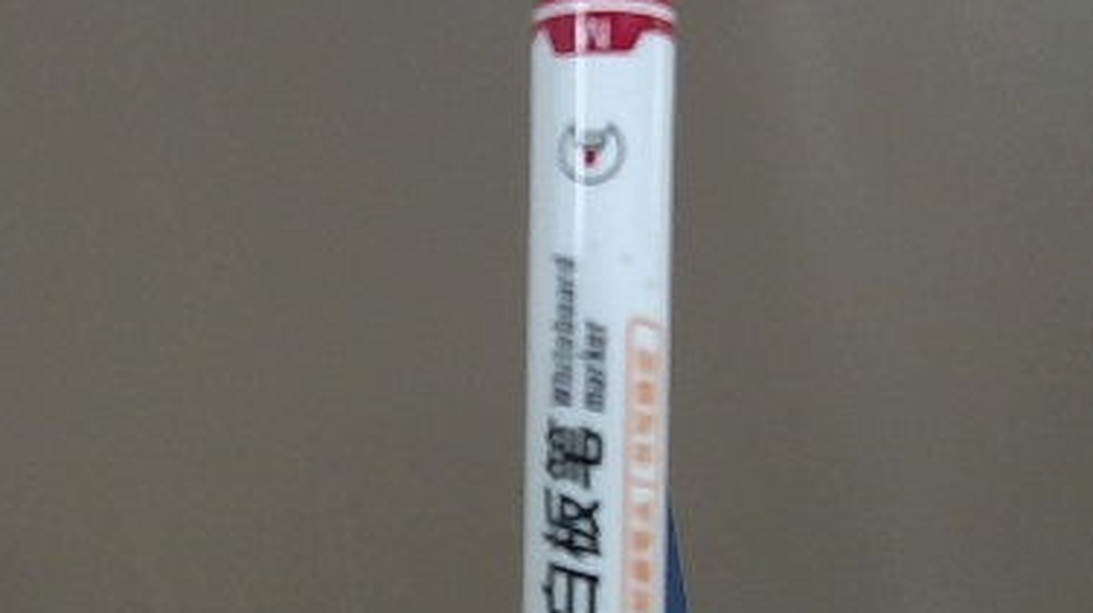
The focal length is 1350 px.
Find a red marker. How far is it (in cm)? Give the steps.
Pixel: (606, 18)
Endpoints: (528, 485), (664, 488)
Size in the image = √((664 - 528)² + (488 - 485)²) = 136 px
Real size ≈ 1.2 cm
Depth = focal length · real size / size in the image = 1350 · 1.2 / 136 = 11.9 cm
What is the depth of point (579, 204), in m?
0.11
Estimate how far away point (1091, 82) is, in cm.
33.1
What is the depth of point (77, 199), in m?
0.33
